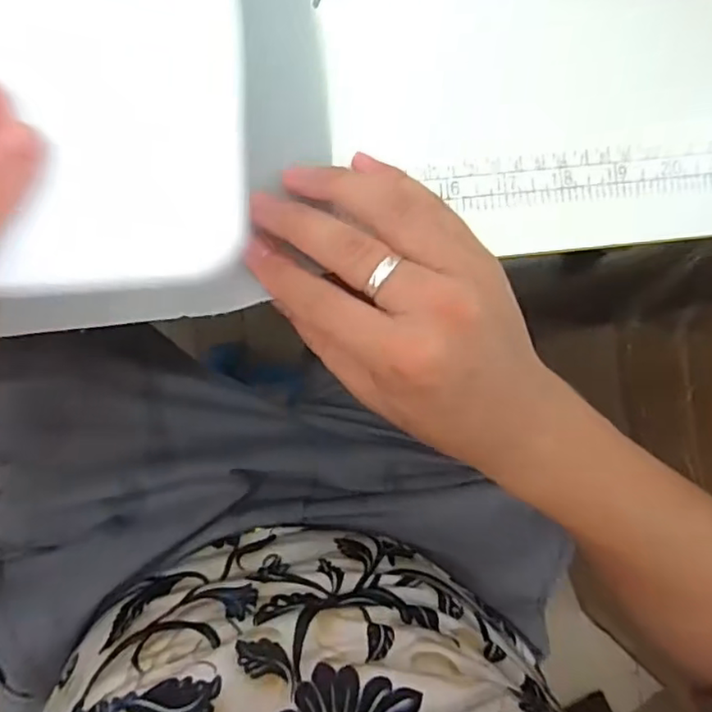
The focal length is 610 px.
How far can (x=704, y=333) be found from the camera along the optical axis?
580 mm

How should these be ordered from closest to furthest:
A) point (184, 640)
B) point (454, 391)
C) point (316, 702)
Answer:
point (454, 391)
point (316, 702)
point (184, 640)

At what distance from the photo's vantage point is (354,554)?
1.149ft

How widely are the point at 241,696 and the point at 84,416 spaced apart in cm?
19.2

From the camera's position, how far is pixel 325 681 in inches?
10.79

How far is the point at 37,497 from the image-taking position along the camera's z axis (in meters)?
0.370

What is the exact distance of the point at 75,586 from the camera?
35.3cm

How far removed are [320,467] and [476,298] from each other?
220 millimetres

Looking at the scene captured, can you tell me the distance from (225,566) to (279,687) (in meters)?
0.091

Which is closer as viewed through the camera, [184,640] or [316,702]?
[316,702]

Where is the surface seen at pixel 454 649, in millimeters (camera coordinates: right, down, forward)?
(45, 135, 308)

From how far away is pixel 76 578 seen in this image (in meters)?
0.355

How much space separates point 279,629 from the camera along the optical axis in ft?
0.948

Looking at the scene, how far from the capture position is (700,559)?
0.966 ft

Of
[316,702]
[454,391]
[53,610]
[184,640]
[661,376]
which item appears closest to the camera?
[454,391]

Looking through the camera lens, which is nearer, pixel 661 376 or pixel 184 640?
pixel 184 640

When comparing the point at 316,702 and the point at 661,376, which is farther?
the point at 661,376

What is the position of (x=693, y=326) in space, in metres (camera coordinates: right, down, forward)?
(0.317, -0.032, 0.592)

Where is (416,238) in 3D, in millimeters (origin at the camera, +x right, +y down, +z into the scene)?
(22, -46, 230)

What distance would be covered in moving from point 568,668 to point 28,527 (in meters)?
1.065

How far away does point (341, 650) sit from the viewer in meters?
0.286

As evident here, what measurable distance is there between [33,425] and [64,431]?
0.71 inches

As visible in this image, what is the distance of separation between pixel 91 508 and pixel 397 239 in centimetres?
27.6
